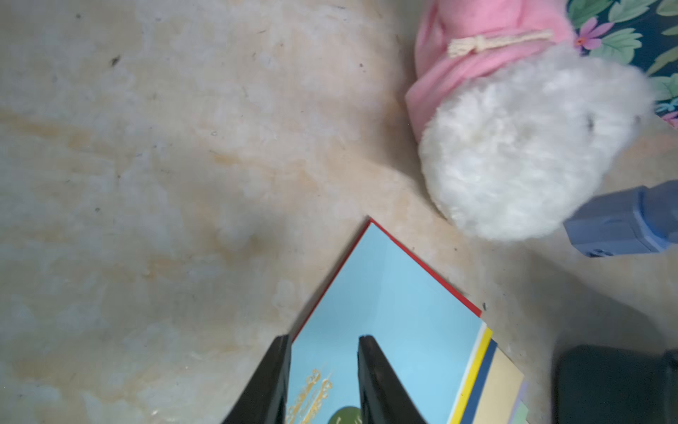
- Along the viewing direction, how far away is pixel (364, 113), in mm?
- Somewhere near 211 millimeters.
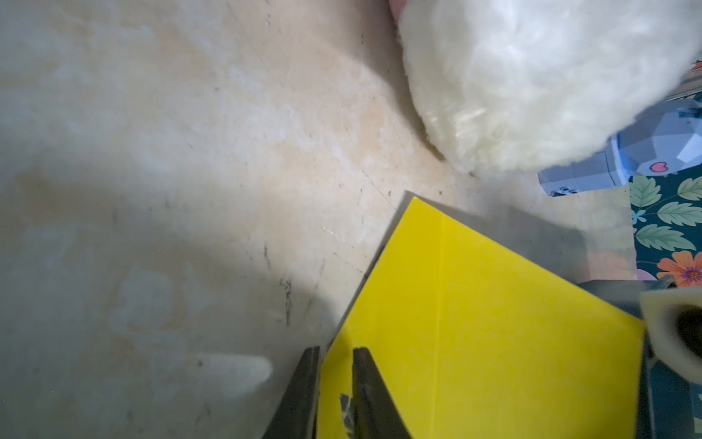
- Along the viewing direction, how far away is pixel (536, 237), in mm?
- Somewhere near 230 millimeters.
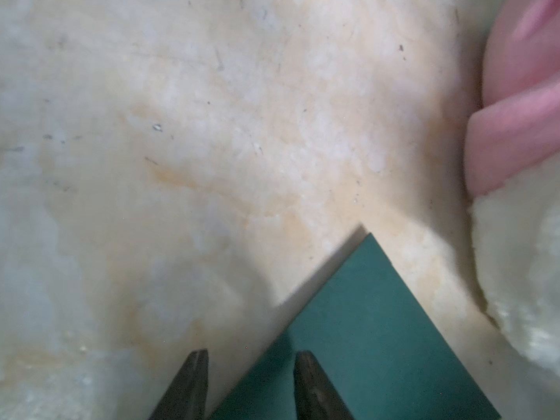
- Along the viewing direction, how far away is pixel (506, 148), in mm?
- Somewhere near 133 millimeters.
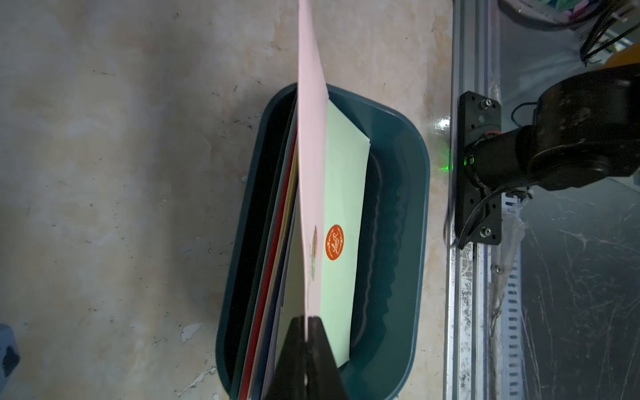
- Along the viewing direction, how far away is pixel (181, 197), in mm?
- Somewhere near 215 millimeters.
